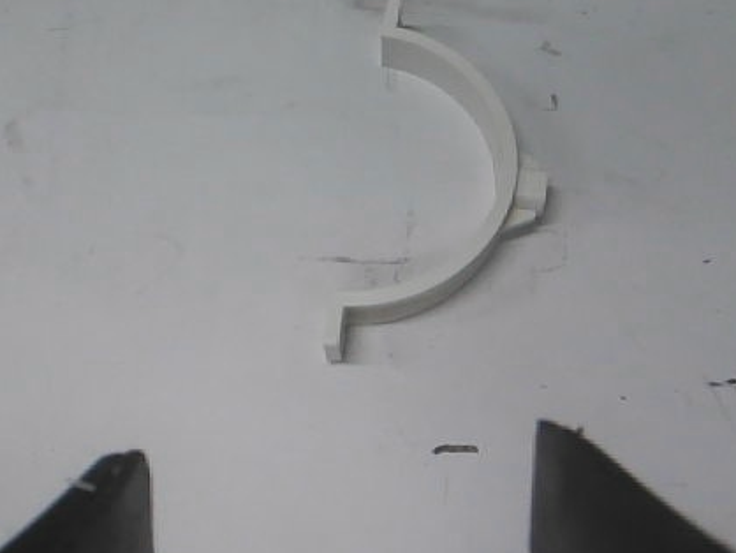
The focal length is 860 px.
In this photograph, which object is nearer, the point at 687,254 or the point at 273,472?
the point at 273,472

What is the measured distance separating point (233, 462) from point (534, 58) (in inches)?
8.07

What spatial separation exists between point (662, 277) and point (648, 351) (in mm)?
30

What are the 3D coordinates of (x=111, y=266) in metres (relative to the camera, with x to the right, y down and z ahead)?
(-0.100, -0.004, 0.334)

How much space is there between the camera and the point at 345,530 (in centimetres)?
29.6

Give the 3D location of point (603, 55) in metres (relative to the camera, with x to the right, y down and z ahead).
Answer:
(0.097, -0.092, 0.366)

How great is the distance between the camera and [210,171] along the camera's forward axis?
349mm

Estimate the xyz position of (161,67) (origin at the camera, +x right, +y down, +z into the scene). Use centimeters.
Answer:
(-8.9, -8.9, 36.9)

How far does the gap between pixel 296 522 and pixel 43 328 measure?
12.1 cm

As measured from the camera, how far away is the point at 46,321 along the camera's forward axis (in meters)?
0.326

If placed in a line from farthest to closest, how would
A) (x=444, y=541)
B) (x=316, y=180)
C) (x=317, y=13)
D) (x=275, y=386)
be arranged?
1. (x=317, y=13)
2. (x=316, y=180)
3. (x=275, y=386)
4. (x=444, y=541)

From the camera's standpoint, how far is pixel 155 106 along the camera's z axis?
36.1 centimetres

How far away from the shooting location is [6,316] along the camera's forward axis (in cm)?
32.7

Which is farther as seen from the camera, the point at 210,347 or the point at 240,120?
the point at 240,120

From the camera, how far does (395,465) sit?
304 mm

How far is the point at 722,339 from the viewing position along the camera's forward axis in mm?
319

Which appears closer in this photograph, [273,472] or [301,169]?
[273,472]

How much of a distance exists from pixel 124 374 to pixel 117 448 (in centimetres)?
2.7

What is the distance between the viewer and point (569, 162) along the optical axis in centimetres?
34.8

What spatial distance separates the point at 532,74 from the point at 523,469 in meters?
0.163

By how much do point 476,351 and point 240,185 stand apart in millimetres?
114

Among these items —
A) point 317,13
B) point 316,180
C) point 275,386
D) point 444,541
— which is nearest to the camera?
point 444,541

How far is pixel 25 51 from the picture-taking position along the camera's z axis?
37.2 cm
